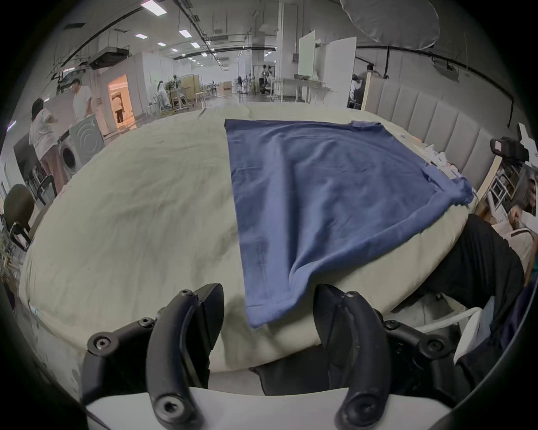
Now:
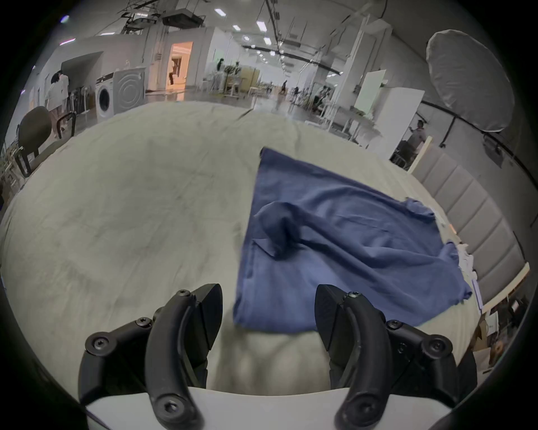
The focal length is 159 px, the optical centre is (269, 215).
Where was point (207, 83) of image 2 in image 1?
[154, 107]
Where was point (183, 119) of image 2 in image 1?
[158, 131]
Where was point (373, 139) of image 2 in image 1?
[325, 97]
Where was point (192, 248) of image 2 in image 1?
[203, 167]
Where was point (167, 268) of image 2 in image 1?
[192, 177]
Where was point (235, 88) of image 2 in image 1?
[181, 100]
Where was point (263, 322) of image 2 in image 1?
[253, 177]
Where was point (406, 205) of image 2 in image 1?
[352, 124]
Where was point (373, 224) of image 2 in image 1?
[318, 137]
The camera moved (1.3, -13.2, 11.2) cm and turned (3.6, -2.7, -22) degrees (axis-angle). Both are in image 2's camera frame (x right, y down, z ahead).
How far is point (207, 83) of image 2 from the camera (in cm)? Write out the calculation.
In image 1: (154, 107)
Lens distortion: too large to triangulate
Depth by eye ≈ 422.4 cm
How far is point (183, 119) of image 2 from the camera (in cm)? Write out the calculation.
In image 1: (158, 131)
Lens distortion: too large to triangulate
Depth by eye ≈ 41.0 cm
